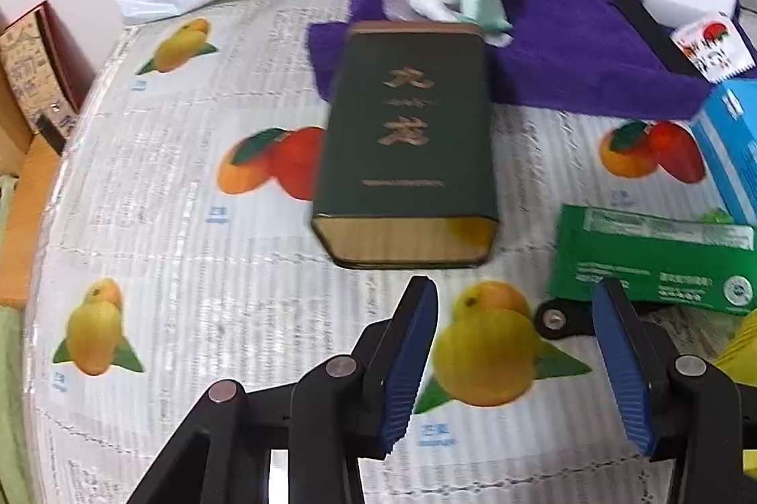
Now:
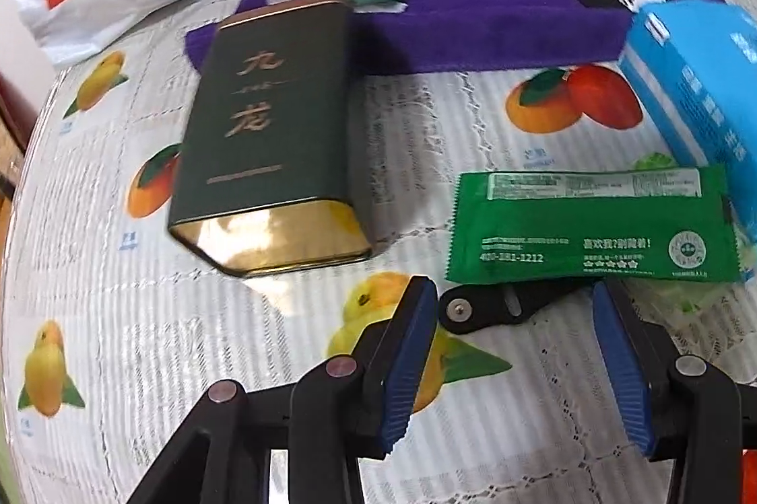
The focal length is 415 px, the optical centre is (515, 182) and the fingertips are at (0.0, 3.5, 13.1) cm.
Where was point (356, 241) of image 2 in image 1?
[471, 251]
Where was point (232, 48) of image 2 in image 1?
[371, 55]
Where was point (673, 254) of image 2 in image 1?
[727, 293]
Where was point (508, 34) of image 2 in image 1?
[608, 86]
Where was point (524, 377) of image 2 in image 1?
[601, 380]
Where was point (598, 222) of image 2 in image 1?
[673, 260]
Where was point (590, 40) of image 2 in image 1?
[672, 101]
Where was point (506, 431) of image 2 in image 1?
[582, 423]
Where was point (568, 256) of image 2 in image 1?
[647, 285]
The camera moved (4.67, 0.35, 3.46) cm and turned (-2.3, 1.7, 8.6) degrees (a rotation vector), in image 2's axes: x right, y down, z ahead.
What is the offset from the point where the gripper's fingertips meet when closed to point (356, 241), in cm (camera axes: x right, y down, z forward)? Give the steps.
Match in image 1: (471, 251)
Lens distortion: too large to triangulate
Depth ~ 15.8 cm
Right of the camera ~ -6.4 cm
Down from the camera ~ 2.4 cm
From the fingertips = (right, down, depth) - fingertips = (-6.4, 2.4, 15.8) - (0.0, 3.5, 13.1) = (-6.4, -1.1, 2.7) cm
Between the fingers? no
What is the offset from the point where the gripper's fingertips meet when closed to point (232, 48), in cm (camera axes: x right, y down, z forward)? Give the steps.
Match in image 1: (371, 55)
Lens distortion: too large to triangulate
Depth ~ 15.3 cm
Right of the camera ~ -13.2 cm
Down from the camera ~ -6.3 cm
From the fingertips = (right, down, depth) - fingertips = (-13.2, -6.3, 15.3) - (0.0, 3.5, 13.1) = (-13.2, -9.8, 2.2) cm
Between the fingers? no
